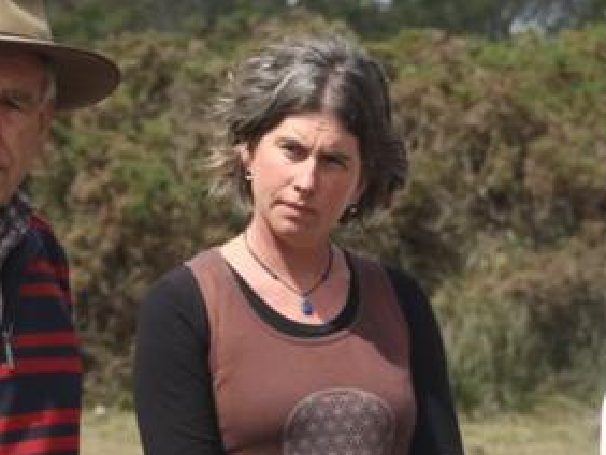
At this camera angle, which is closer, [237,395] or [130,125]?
[237,395]

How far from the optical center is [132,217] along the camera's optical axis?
46.0 feet

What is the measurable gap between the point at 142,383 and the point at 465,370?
1039 centimetres

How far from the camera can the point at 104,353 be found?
14.1 metres

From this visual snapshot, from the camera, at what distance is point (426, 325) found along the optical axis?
374 cm

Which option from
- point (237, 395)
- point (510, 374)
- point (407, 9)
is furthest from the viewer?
point (407, 9)

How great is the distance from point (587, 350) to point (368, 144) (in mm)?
10704

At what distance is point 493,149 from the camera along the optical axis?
14.4 metres

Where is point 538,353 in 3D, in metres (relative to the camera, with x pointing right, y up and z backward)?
(1.65, -0.89, -14.13)

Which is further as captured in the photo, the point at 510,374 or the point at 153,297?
the point at 510,374

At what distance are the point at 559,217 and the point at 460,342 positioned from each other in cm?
134

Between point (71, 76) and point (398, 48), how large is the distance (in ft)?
40.2

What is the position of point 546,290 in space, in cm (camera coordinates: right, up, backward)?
(170, -44, -1399)

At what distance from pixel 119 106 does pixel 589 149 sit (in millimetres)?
3468

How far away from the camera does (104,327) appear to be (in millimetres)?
14231

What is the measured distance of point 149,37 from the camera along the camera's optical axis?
15971 millimetres

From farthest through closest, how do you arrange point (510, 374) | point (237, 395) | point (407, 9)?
1. point (407, 9)
2. point (510, 374)
3. point (237, 395)

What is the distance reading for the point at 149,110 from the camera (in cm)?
1520

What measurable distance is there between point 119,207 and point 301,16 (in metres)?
6.43

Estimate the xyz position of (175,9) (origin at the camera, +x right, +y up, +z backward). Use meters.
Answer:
(-2.68, 4.57, -41.84)

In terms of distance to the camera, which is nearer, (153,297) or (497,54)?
(153,297)

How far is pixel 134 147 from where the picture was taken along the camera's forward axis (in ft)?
47.1

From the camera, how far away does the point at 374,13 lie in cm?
3985
